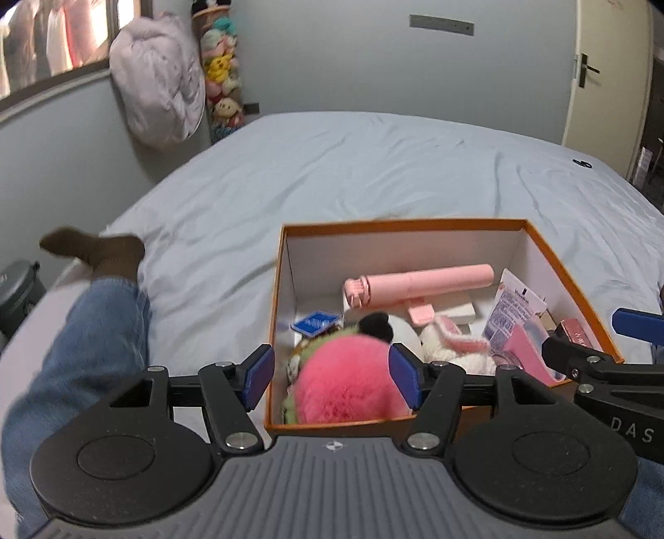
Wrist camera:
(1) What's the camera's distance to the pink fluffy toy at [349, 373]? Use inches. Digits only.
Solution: 8.0
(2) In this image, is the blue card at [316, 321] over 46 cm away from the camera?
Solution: nope
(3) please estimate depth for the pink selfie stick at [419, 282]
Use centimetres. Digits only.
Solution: 33.0
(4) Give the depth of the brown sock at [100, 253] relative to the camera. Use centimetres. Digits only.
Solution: 46.0
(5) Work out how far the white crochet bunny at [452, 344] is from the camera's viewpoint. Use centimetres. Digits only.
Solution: 27.9
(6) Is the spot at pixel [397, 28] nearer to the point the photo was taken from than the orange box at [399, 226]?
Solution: nope
